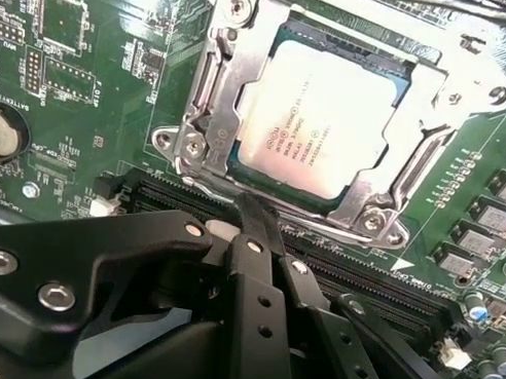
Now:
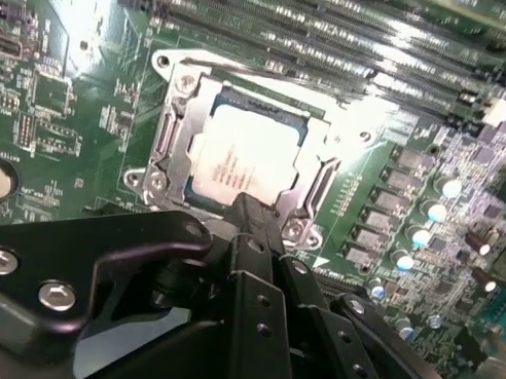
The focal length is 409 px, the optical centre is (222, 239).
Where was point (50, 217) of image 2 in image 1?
[66, 181]
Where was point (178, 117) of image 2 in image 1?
[224, 58]
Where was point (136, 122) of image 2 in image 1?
[169, 64]
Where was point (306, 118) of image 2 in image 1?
[411, 65]
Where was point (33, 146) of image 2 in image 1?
[43, 91]
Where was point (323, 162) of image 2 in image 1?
[427, 132]
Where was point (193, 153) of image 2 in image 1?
[243, 109]
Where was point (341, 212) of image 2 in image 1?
[442, 202]
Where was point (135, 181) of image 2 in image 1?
[166, 143]
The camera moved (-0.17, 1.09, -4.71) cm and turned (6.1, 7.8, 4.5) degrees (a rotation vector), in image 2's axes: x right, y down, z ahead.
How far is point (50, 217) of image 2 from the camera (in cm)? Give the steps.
In image 1: (66, 181)
Lens distortion: small
Without the rotation = (66, 181) rotated by (-6.1, -7.8, -4.5) degrees = (-3, 238)
Disparity in x = -3 - 50 = -53 px
Pixels from centre = -3 - 222 = -225 px
Depth = (focal length · move right - pixels from centre · move ahead) / disparity = (409 · (-0.17) - (-225) · (-4.71)) / (-53) = (-69.53 - 1059.75) / (-53) = -1129.28 / (-53) = 21.3 cm
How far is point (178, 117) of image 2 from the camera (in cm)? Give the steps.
In image 1: (224, 58)
Lens distortion: small
Without the rotation = (224, 58) rotated by (-6.1, -7.8, -4.5) degrees = (157, 109)
Disparity in x = 157 - 178 = -21 px
Pixels from centre = 157 - 222 = -65 px
Depth = (focal length · move right - pixels from centre · move ahead) / disparity = (409 · (-0.17) - (-65) · (-4.71)) / (-21) = (-69.53 - 306.15) / (-21) = -375.68 / (-21) = 17.9 cm
